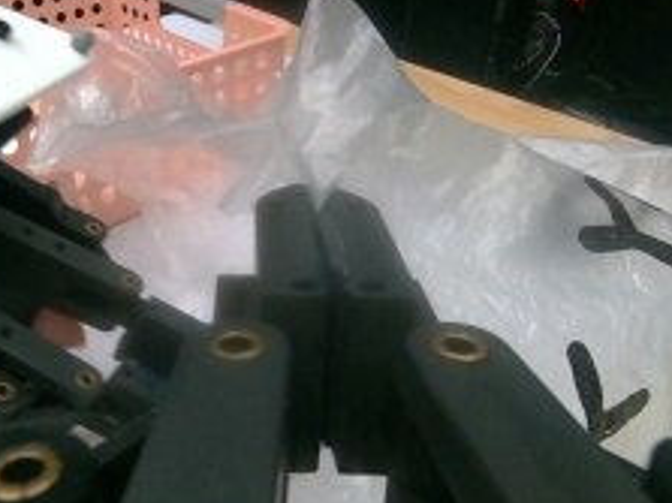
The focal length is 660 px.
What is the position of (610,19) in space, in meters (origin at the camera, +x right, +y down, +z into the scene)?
(0.733, -0.628, 1.834)

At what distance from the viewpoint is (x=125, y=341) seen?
19.7 cm

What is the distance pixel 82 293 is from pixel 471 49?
5.266 feet

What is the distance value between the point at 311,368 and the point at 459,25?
1650mm

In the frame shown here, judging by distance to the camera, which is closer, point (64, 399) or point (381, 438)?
point (381, 438)

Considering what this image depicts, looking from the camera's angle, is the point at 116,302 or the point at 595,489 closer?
the point at 595,489

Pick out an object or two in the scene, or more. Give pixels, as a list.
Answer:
- plastic bag [525,239]

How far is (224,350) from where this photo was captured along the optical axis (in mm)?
74

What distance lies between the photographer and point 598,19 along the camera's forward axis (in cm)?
186.7

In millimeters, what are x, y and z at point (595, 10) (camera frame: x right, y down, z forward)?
(710, -669, 1874)

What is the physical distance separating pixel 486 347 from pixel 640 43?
6.352 feet

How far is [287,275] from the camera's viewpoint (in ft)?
0.284

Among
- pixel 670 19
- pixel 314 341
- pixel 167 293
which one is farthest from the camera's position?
pixel 670 19

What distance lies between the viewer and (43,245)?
0.615 ft

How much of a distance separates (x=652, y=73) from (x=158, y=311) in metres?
1.838

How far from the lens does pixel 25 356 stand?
0.155 meters

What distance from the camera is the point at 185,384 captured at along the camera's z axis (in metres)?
0.066

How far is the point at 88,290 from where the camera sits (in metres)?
0.196
